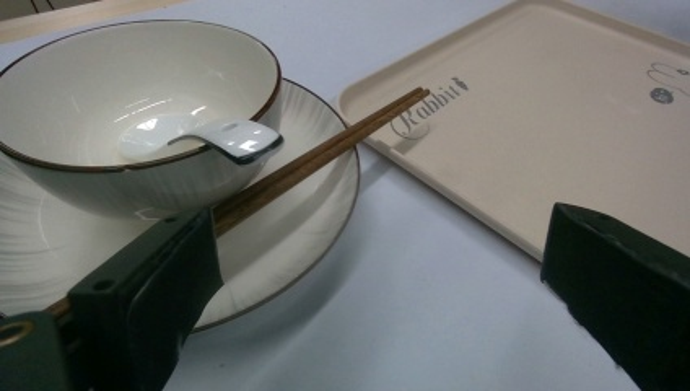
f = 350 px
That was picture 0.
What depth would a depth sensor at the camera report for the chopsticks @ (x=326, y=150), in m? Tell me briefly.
About 0.187 metres.
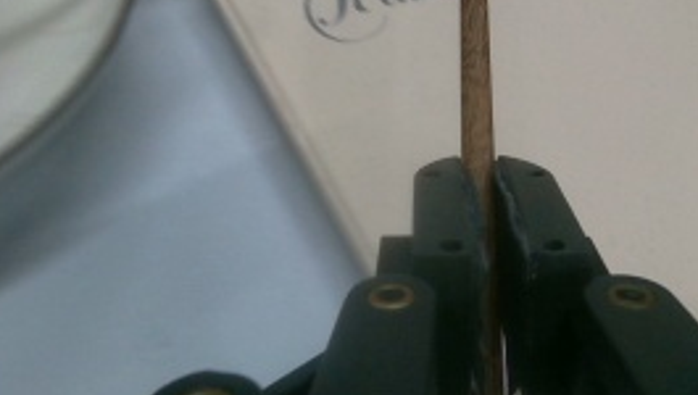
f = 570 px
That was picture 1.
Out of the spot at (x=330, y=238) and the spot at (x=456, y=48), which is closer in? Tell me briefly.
The spot at (x=330, y=238).
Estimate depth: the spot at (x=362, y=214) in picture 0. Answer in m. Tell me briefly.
It's 0.207 metres away.
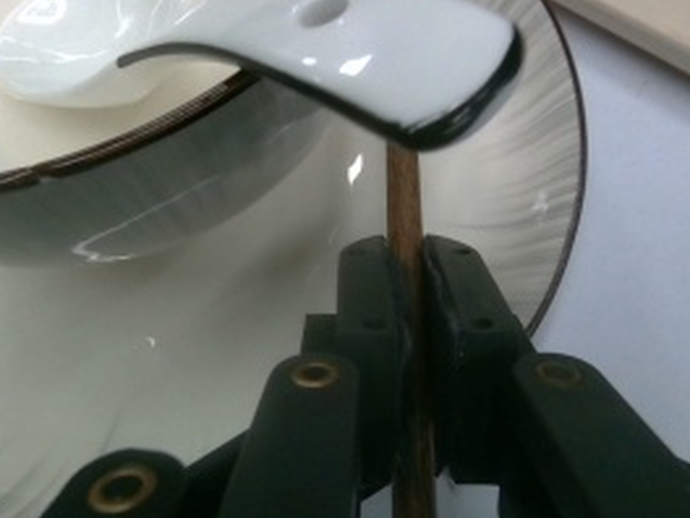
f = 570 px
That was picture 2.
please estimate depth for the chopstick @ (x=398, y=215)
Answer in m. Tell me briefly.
That's 0.106 metres.
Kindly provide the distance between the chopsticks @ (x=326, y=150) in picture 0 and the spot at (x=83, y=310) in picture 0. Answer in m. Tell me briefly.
0.141 metres or so.
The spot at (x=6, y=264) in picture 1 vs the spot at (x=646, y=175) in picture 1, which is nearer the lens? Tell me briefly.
The spot at (x=6, y=264) in picture 1, I think.
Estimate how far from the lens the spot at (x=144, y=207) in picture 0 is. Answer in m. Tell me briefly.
0.140 metres from the camera.
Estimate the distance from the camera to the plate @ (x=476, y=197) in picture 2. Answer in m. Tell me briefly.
Somewhere near 0.133 metres.
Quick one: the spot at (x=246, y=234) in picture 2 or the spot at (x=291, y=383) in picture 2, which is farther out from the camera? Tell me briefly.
I think the spot at (x=246, y=234) in picture 2.
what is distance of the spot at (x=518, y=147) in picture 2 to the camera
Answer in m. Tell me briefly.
Its depth is about 0.129 metres.
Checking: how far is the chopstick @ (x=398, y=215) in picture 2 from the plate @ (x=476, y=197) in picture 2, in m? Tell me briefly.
Approximately 0.035 metres.
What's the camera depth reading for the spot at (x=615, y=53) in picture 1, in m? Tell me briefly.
Roughly 0.222 metres.
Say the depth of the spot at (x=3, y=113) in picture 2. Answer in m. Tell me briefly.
The depth is 0.128 metres.
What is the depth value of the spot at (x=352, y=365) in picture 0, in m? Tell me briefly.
The depth is 0.154 metres.
